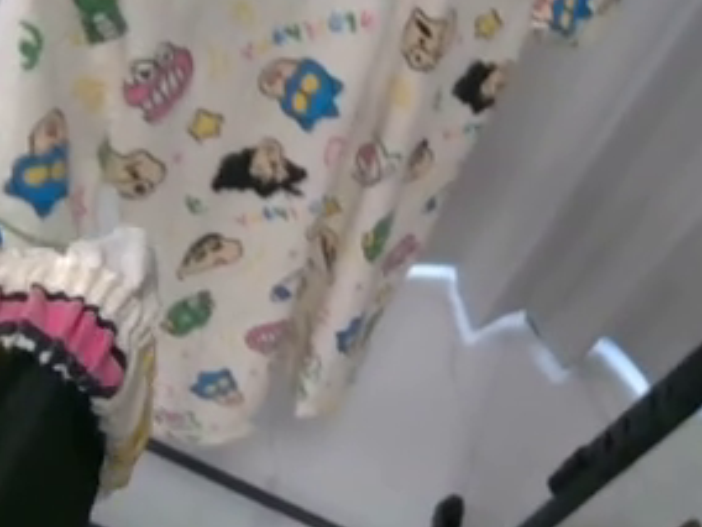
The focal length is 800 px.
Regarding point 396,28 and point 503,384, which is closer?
point 396,28

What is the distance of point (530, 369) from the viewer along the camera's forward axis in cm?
139.7

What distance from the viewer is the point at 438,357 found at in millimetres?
1361

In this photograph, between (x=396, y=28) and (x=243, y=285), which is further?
(x=243, y=285)

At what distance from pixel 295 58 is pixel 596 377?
1.107 metres

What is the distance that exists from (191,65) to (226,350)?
29.4 cm

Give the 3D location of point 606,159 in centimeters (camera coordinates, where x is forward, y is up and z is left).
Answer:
(115.2, 15.2, -37.4)

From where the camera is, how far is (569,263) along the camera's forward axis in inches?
52.20

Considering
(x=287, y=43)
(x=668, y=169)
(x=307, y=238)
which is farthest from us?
(x=668, y=169)

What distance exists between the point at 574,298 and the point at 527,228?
0.185m

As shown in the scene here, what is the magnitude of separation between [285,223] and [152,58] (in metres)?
0.180

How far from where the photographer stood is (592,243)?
127.7 centimetres

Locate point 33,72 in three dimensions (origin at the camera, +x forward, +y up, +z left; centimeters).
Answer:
(40.0, 9.3, 15.4)

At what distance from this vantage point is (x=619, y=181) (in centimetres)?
117.0

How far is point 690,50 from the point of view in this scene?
99.8 centimetres

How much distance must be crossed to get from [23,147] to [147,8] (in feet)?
0.319

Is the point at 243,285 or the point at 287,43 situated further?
the point at 243,285

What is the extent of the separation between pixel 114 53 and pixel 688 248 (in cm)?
102.7

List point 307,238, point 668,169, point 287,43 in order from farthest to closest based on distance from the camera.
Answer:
point 668,169 → point 307,238 → point 287,43

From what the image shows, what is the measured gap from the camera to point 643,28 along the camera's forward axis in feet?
3.269

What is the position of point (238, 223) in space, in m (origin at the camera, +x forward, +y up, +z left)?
(0.571, 0.028, 0.079)

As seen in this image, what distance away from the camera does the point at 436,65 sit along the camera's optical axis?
0.531 meters

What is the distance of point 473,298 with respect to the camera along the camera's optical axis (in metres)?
1.411
